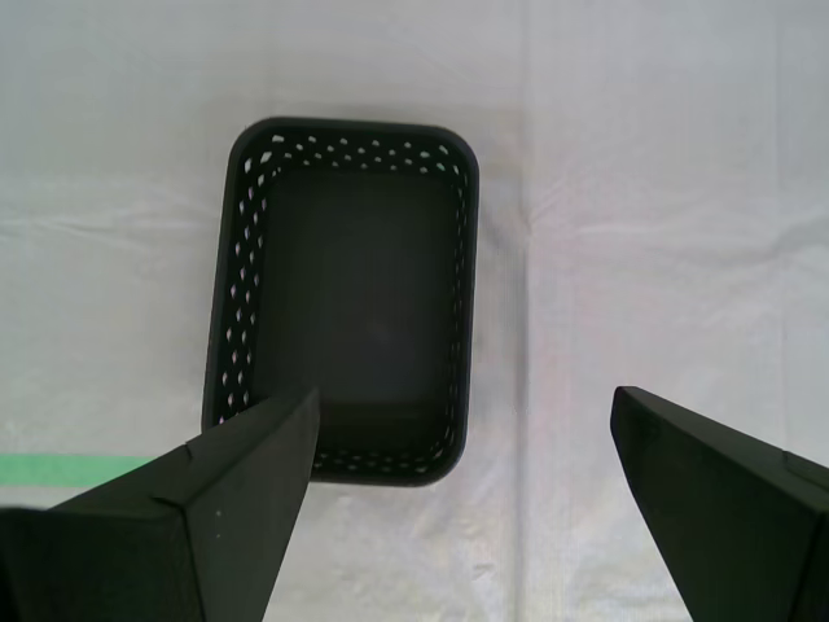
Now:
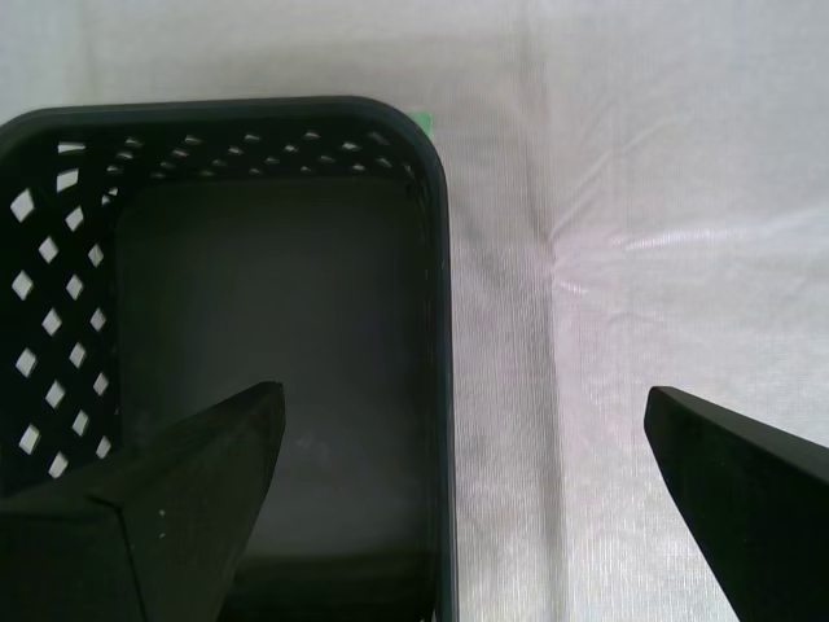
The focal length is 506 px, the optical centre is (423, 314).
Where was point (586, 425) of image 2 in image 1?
[544, 333]
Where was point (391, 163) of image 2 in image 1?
[445, 168]
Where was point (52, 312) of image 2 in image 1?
[247, 228]
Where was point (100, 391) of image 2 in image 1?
[256, 283]
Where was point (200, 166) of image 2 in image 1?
[334, 159]
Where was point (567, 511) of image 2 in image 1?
[531, 386]
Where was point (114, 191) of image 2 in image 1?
[279, 169]
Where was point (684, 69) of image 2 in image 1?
[610, 135]
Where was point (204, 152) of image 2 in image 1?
[343, 149]
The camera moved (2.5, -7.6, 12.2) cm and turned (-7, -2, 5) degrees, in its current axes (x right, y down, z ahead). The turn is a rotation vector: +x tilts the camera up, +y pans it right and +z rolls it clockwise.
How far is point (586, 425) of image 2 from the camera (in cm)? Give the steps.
Same point in image 1: (544, 333)
Lens distortion: small
Corrected for the turn = (544, 333) rotated by (7, 2, -5) degrees = (562, 259)
Shift in y = 259 - 425 = -166 px
Pixels from centre = 259 - 314 = -55 px
Depth = (focal length * move down - pixels from centre * move ahead) / shift = (506 * (-7.6) - (-55) * 12.2) / (-166) = (-3845.6 - (-671)) / (-166) = -3174.6 / (-166) = 19.1 cm
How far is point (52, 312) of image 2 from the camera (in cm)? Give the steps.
Same point in image 1: (247, 228)
Lens distortion: small
Corrected for the turn = (247, 228) rotated by (7, 2, -5) degrees = (253, 180)
Shift in x = 253 - 52 = 201 px
Pixels from centre = 253 - 423 = -170 px
Depth = (focal length * move right - pixels from centre * move ahead) / shift = (506 * 2.5 - (-170) * 12.2) / 201 = (1265 - (-2074)) / 201 = 3339 / 201 = 16.6 cm
